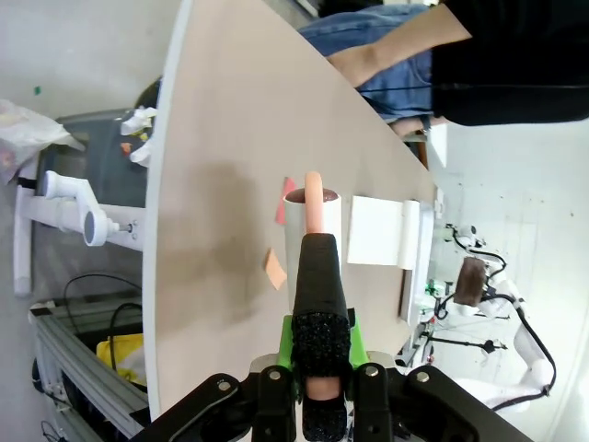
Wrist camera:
camera-to-spot at (x=558, y=238) distance: 290.6 cm
camera range to the spot at (x=218, y=389): 8.9 cm
the spot at (x=311, y=122) distance from lens: 37.5 cm
